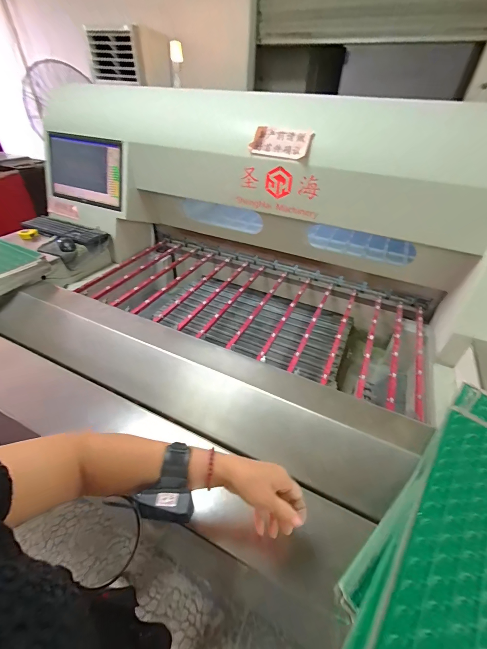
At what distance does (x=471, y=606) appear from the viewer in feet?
1.215

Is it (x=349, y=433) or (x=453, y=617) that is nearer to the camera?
(x=453, y=617)

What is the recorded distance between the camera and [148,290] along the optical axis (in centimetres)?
116.5

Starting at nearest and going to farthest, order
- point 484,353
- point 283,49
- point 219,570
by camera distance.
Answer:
point 484,353, point 219,570, point 283,49

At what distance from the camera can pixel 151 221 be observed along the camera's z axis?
1.339 meters

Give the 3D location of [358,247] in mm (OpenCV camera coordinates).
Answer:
(620, -418, 1552)

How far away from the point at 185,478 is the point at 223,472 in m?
0.052

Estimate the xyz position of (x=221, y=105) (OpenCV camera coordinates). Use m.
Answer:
(-0.084, -0.841, 1.102)

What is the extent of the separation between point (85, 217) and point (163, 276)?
0.446 m

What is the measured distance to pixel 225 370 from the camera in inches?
28.59

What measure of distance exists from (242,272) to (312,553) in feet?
3.582

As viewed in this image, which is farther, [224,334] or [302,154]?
[224,334]

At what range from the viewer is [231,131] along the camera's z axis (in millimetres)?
1192

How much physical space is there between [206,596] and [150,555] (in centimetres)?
26.1

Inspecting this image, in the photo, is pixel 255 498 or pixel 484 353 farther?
pixel 484 353

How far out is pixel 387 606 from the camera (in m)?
0.355

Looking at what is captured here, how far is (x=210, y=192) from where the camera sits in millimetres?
1199

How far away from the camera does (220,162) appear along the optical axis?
1.081 metres

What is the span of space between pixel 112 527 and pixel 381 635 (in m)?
1.210

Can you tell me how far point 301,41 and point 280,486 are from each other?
279.2 centimetres

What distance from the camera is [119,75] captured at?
205.0 cm

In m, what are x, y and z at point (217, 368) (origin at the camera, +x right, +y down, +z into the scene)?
(-0.067, 0.113, 0.731)

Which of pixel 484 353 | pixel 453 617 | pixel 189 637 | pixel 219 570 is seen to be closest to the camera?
pixel 453 617
